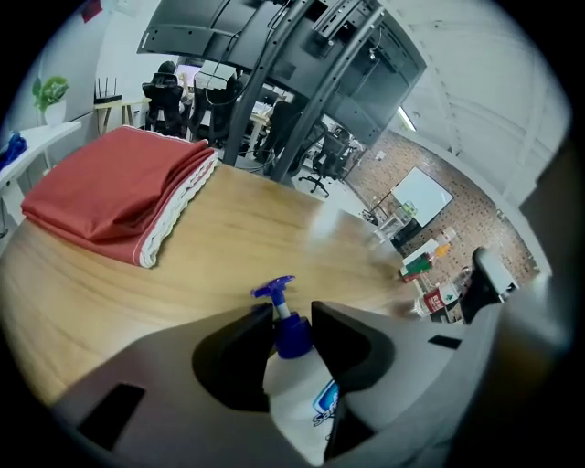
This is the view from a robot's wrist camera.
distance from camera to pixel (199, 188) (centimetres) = 21.0
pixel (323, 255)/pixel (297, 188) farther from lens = pixel (297, 188)
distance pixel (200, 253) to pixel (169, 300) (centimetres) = 6.2
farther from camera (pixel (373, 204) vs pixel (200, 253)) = pixel (373, 204)
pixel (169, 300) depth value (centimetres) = 9.8
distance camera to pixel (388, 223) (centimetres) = 48.6
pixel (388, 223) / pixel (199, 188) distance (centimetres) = 60.6
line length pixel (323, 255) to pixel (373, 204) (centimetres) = 481.5
